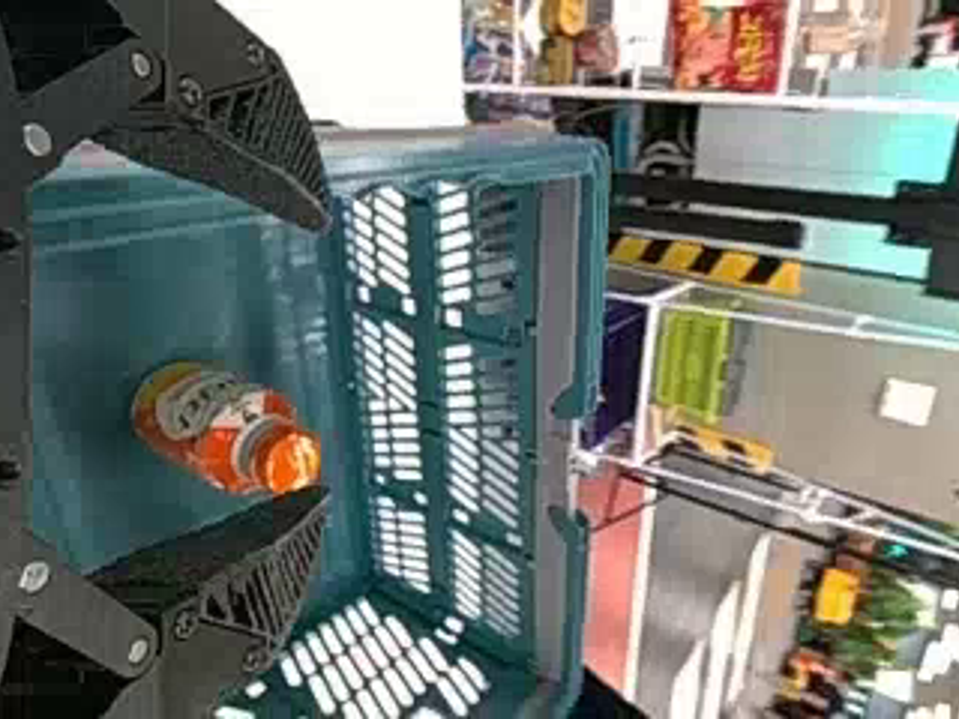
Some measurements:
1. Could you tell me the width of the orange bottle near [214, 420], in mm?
approximately 61 millimetres
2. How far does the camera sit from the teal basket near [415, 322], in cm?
approximately 49.1 centimetres
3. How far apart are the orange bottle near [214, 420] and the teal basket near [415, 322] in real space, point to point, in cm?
approximately 15.8 centimetres
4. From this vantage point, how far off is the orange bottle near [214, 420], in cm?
approximately 37.8 centimetres
